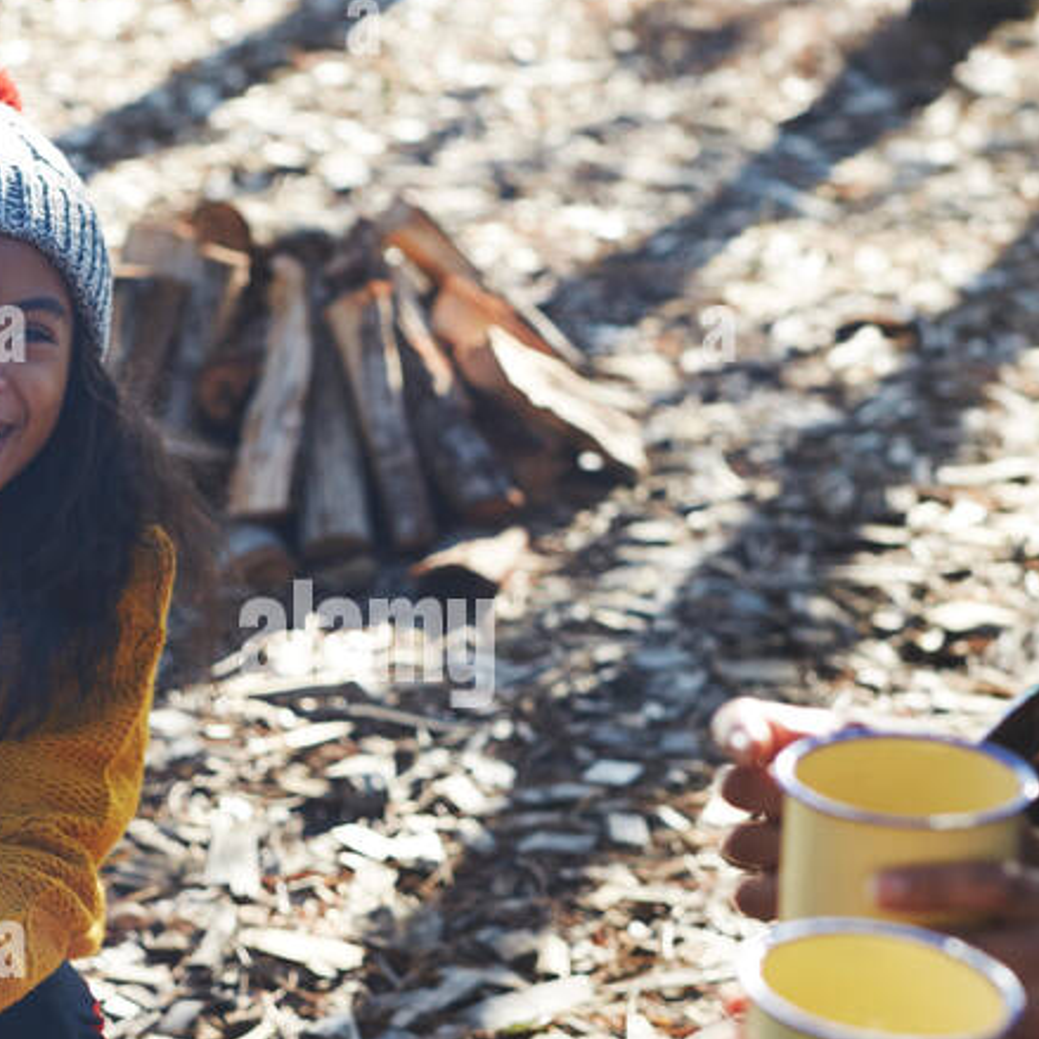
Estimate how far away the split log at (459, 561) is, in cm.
561.7
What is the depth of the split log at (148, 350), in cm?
597.7
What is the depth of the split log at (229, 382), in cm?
603.5
